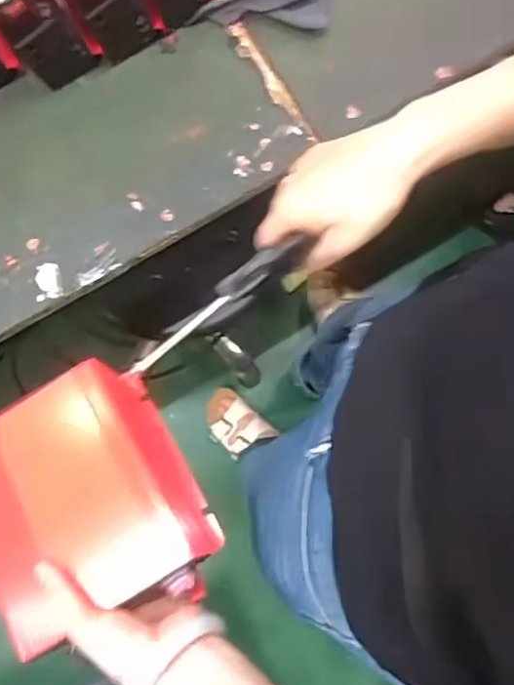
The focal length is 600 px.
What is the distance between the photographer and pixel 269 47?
621 mm

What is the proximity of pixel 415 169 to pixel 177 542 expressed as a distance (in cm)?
30.9

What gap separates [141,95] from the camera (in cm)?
60.5

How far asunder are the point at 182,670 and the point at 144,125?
0.49m

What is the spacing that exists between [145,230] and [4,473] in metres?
0.27

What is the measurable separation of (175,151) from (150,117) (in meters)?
0.04

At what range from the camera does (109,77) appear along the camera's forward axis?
1.977 feet

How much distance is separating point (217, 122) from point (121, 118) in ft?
0.33

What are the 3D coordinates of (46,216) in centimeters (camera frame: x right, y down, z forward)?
(-20.9, -12.5, 57.0)

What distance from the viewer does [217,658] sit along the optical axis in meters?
0.36

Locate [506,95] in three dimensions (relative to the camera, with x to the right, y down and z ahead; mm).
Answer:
(145, -147, 376)

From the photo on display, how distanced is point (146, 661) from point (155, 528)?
0.339 feet

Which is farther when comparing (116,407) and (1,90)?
(1,90)

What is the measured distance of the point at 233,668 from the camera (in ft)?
1.19

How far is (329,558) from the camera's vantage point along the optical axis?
1.292 feet

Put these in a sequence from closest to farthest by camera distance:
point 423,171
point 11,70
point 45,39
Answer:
point 423,171 → point 45,39 → point 11,70

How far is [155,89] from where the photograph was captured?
0.61 m

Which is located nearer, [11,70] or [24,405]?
[24,405]

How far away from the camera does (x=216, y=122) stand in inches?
24.17

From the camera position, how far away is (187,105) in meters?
0.61

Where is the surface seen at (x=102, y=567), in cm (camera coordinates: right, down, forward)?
(-11.5, 16.5, 43.4)

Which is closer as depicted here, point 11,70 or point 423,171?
point 423,171

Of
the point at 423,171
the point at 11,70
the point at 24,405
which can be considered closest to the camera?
the point at 423,171
